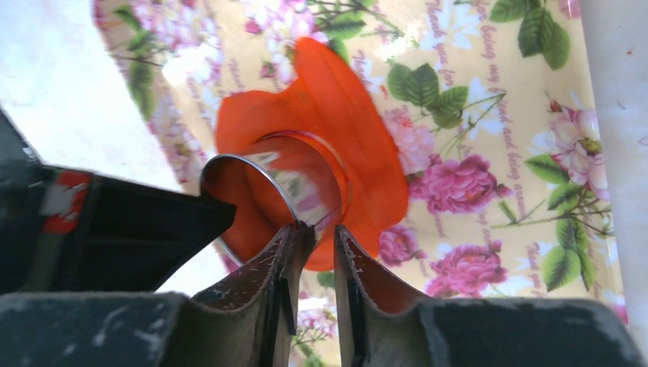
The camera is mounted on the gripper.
Who is nearer to the camera, the spot at (422, 176) or the spot at (474, 66)? The spot at (474, 66).
Could you work out the distance between the spot at (243, 290) and the spot at (332, 30)? Report lengths in inches. 4.7 in.
Find the depth of the spot at (243, 290). Report lengths in inches. 3.0 in.
Check which of the spot at (419, 142) and the spot at (54, 258) is farther from the camera. The spot at (419, 142).
For the spot at (332, 30) and the spot at (63, 66), whose distance to the camera is larger? The spot at (63, 66).
